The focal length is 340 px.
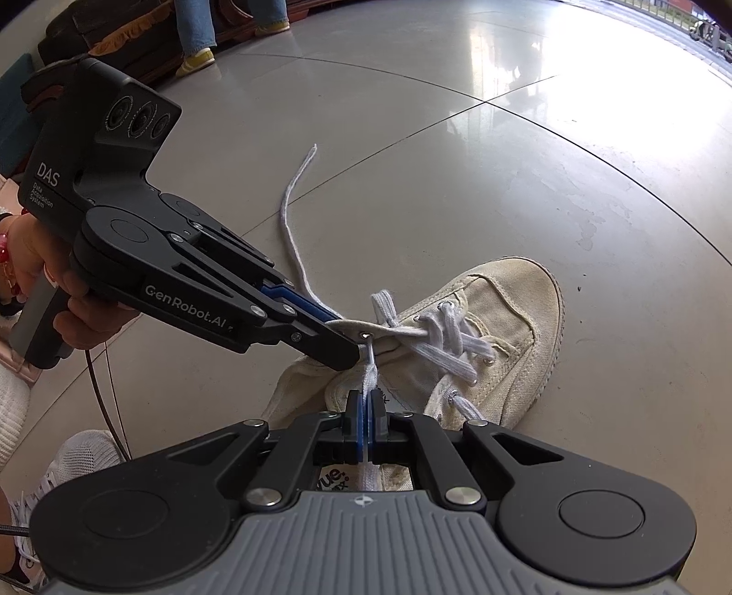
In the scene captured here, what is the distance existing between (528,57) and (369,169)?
0.584 metres

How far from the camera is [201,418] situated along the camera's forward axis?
0.900 feet

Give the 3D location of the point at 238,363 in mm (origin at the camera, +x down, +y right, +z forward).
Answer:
(42, -113, 293)

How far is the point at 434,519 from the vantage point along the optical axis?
0.051 m

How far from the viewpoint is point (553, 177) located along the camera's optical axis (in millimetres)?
341

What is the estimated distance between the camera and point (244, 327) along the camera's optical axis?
0.147 m

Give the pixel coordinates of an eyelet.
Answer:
(366,337)

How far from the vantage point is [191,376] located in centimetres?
29.8

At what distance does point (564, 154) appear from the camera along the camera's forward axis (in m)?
0.360

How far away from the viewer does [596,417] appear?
0.208 meters

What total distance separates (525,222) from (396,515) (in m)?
0.332

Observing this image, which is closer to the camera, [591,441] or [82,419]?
[591,441]

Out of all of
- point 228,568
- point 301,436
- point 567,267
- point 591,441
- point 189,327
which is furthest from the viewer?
point 567,267

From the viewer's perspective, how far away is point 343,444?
0.091 metres

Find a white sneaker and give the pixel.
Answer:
(69, 462)

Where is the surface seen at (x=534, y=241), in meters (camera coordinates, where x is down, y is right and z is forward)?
(-0.073, 0.164, 0.299)

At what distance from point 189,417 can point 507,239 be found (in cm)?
34.2

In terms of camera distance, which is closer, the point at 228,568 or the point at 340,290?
the point at 228,568

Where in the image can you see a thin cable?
(99,400)

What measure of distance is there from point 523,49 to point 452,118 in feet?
1.600
